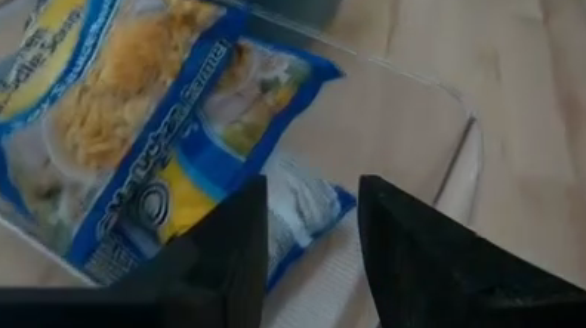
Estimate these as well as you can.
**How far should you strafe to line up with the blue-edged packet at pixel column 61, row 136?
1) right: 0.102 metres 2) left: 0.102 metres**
2) left: 0.102 metres

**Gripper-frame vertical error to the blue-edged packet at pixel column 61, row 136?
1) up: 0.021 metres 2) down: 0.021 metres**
2) down: 0.021 metres

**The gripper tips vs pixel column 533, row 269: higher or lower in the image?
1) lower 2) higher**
2) higher

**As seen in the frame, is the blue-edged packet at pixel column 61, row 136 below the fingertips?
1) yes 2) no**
2) no

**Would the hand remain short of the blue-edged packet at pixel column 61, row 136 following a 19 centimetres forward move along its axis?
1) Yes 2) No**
2) No

